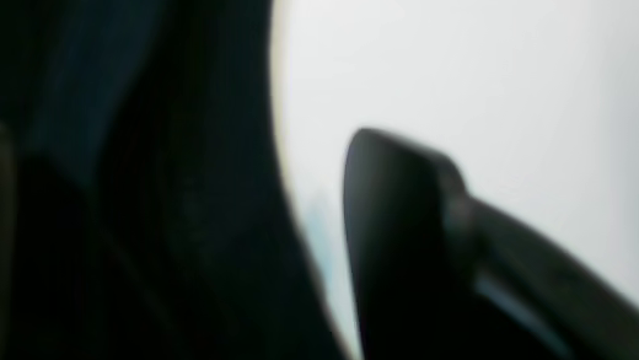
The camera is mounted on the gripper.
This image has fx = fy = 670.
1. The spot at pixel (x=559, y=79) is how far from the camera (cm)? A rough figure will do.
15 centimetres.
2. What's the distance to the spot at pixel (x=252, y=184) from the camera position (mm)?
108 millimetres.
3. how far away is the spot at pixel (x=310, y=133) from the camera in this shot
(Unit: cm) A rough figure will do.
12 centimetres.
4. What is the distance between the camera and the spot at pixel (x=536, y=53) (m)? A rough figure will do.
0.15 metres.
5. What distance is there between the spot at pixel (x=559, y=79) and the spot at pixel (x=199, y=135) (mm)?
76 millimetres.
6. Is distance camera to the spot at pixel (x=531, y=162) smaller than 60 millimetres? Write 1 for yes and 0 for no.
0
